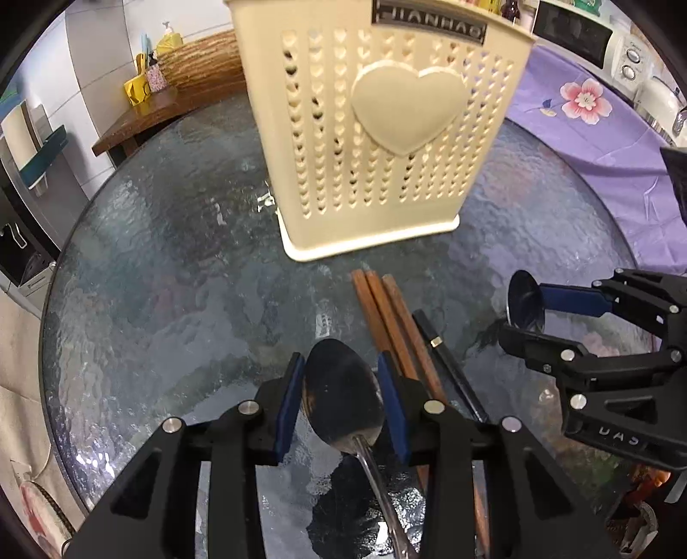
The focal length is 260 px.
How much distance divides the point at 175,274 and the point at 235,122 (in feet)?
0.875

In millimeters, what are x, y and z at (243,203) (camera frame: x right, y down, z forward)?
(-85, -74, 203)

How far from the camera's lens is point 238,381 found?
0.132 m

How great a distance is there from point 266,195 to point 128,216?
0.167 meters

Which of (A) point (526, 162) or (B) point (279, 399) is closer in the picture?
(B) point (279, 399)

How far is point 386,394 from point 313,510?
77mm

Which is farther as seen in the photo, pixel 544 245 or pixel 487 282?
pixel 544 245

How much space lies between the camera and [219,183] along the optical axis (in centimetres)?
21.9

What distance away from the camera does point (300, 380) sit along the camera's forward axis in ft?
0.356

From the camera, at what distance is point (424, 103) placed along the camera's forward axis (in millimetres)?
91

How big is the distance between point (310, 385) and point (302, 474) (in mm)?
49

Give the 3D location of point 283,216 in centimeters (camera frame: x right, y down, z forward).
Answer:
(-3.4, -4.1, 14.1)

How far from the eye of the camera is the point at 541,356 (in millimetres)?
99

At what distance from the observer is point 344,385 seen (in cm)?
12.1

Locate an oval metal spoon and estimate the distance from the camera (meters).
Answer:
[341,394], 0.119 meters

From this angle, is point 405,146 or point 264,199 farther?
point 264,199

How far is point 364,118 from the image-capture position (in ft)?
0.305

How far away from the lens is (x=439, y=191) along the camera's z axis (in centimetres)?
14.8

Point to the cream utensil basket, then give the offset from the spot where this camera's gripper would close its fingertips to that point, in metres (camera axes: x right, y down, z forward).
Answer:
(378, 142), offset (0.016, -0.103, -0.024)
